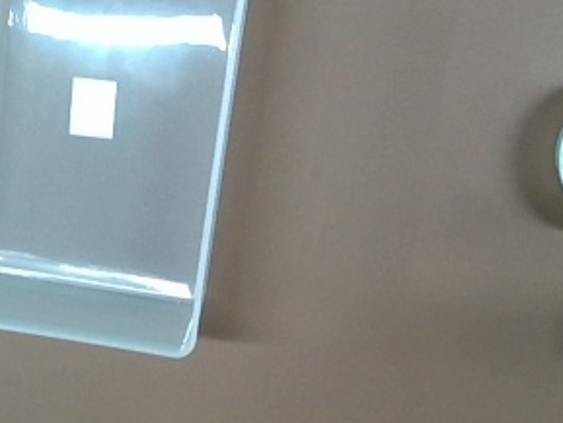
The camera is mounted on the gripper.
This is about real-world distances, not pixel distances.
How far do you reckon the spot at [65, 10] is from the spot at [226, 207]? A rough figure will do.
around 20 cm

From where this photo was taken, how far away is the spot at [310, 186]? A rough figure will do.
around 62 cm

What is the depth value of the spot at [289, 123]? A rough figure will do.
around 61 cm

